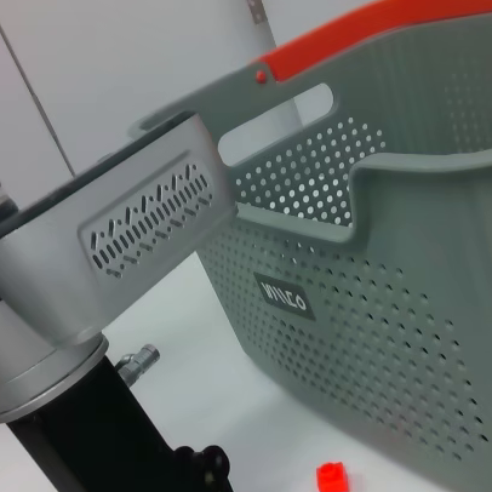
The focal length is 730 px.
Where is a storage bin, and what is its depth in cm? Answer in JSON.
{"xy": [445, 299], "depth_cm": 28.4}
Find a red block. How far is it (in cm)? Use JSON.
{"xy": [332, 479], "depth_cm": 40.6}
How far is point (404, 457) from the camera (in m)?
0.39
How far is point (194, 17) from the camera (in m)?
0.80
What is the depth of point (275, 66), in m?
0.55
